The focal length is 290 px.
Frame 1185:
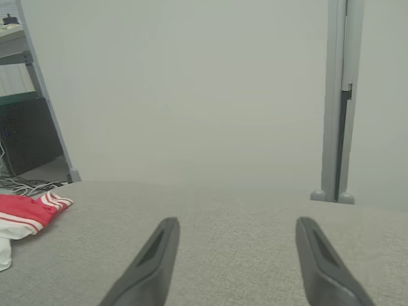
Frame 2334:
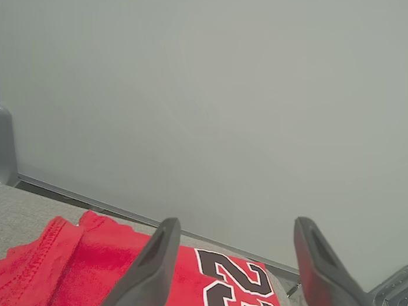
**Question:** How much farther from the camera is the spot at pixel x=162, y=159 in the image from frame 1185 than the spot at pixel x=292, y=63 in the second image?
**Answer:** 21.3 inches

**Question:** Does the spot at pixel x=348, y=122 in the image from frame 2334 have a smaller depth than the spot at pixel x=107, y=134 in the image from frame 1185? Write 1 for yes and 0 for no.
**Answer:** 1

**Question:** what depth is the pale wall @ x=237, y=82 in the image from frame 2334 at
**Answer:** 18.9 inches

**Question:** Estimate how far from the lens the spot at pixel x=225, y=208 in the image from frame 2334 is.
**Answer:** 24.5 inches

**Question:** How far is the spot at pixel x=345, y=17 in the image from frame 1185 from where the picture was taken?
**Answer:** 24.7 inches

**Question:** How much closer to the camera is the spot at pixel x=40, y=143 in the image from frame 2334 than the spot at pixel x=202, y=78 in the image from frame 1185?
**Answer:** 9.0 inches

